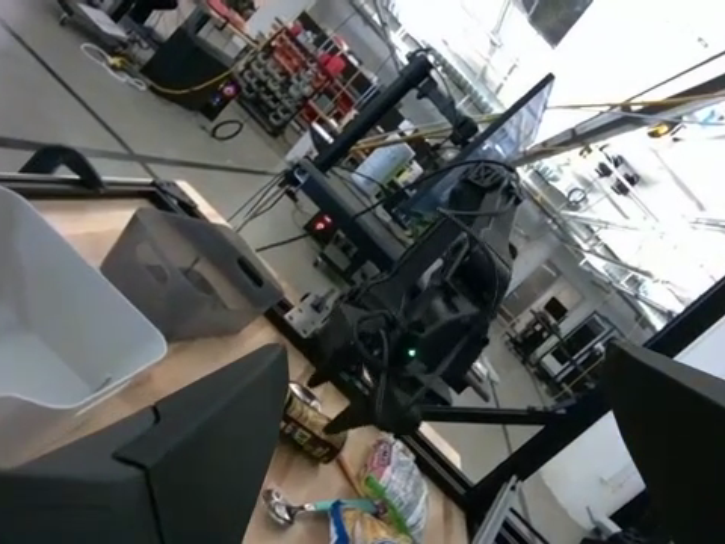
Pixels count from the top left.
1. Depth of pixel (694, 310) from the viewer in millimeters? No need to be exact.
693
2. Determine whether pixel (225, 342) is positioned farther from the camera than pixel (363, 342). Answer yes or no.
yes
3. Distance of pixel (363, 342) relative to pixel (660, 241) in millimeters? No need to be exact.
4879
